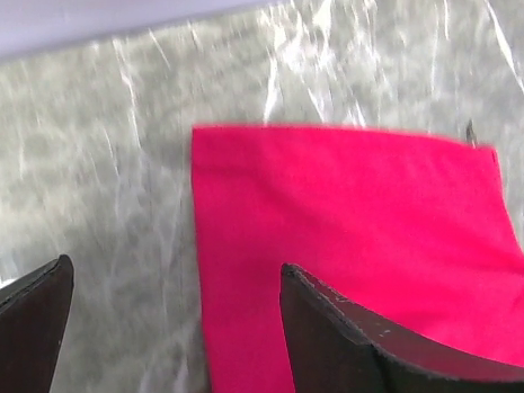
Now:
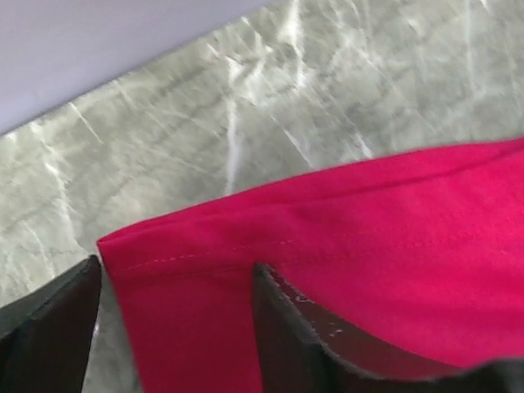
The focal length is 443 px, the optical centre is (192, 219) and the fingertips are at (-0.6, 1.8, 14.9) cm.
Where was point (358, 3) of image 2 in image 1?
[370, 13]
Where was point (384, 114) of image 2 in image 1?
[376, 95]
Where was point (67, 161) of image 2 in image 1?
[140, 77]
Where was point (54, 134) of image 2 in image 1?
[132, 53]
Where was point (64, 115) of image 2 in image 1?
[143, 39]
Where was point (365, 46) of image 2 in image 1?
[370, 44]
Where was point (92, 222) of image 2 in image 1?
[155, 130]
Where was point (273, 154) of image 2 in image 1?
[298, 106]
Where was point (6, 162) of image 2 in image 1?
[87, 67]
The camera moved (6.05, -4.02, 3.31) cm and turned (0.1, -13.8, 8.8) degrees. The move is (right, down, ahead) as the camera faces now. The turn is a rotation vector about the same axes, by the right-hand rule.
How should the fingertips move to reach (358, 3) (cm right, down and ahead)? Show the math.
In image 1: (370, 13)
Lens distortion: small
Corrected for the turn = (370, 13) rotated by (-0.1, 13.8, -8.8) degrees = (469, -50)
Disparity in x = 469 - 358 = 111 px
Pixels from centre = 469 - 192 = 277 px
Depth = (focal length * move right - pixels from centre * move ahead) / disparity = (443 * 6.05 - 277 * 3.31) / 111 = (2680.15 - 916.87) / 111 = 1763.28 / 111 = 15.9 cm
Right of the camera = (x - centre x) * depth / focal length = (358 - 192) * 15.9 / 443 = 6.0 cm
Down from the camera = (y - centre y) * depth / focal length = (3 - 219) * 15.9 / 443 = -7.8 cm
Offset = (right, down, depth) - fingertips = (6.0, -7.8, 15.9) - (-0.6, 1.8, 14.9) = (6.6, -9.6, 1.0) cm
Between the fingers? no
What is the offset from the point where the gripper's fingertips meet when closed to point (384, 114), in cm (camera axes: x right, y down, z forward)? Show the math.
In image 1: (376, 95)
Lens distortion: small
Corrected for the turn = (376, 95) rotated by (-0.1, 13.8, -8.8) degrees = (492, 39)
Disparity in x = 492 - 384 = 108 px
Pixels from centre = 492 - 192 = 300 px
Depth = (focal length * move right - pixels from centre * move ahead) / disparity = (443 * 6.05 - 300 * 3.31) / 108 = (2680.15 - 993) / 108 = 1687.15 / 108 = 15.6 cm
Right of the camera = (x - centre x) * depth / focal length = (384 - 192) * 15.6 / 443 = 6.8 cm
Down from the camera = (y - centre y) * depth / focal length = (114 - 219) * 15.6 / 443 = -3.7 cm
Offset = (right, down, depth) - fingertips = (6.8, -3.7, 15.6) - (-0.6, 1.8, 14.9) = (7.4, -5.5, 0.7) cm
Between the fingers? no
